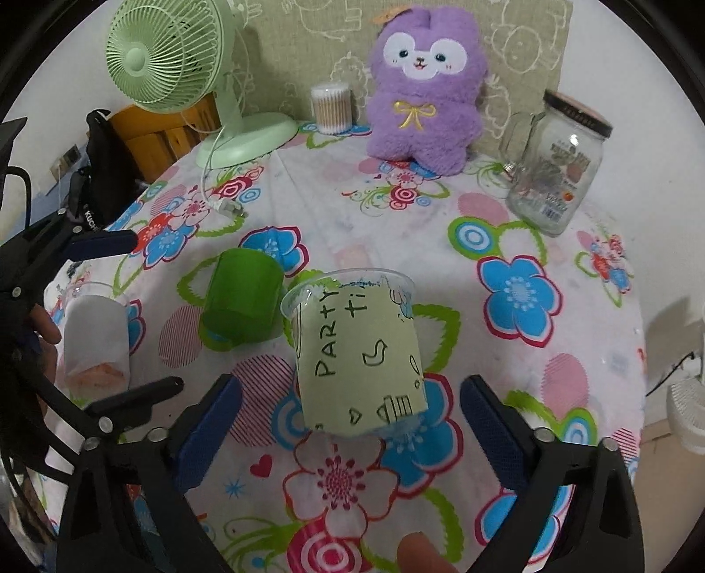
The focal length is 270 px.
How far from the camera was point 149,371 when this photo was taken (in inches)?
6.80

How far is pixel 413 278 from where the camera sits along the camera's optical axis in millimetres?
205

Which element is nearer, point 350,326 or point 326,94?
point 350,326

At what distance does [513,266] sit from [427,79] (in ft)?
0.670

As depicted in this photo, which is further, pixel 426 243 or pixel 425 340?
pixel 426 243

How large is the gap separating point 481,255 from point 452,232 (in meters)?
0.035

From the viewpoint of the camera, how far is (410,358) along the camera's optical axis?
4.55 inches

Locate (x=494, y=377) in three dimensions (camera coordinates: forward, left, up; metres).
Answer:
(0.159, -0.097, -0.051)

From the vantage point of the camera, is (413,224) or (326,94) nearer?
(413,224)

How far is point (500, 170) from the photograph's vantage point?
28.7 centimetres

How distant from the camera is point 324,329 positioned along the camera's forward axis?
116 millimetres

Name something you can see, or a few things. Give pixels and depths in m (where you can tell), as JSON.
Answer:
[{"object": "purple plush", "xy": [425, 84], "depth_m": 0.201}, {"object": "white paper-lined cup", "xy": [95, 340]}, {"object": "green cup", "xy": [243, 304], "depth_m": 0.150}, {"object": "clear plastic cup", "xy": [359, 353]}]

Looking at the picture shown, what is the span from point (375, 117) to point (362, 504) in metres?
0.356

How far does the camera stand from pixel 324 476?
5.32 inches

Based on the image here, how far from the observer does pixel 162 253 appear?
24.1cm

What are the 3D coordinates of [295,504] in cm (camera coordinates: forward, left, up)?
(12.6, 3.3, -12.1)

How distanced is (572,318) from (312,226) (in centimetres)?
24.9

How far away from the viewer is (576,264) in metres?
0.205
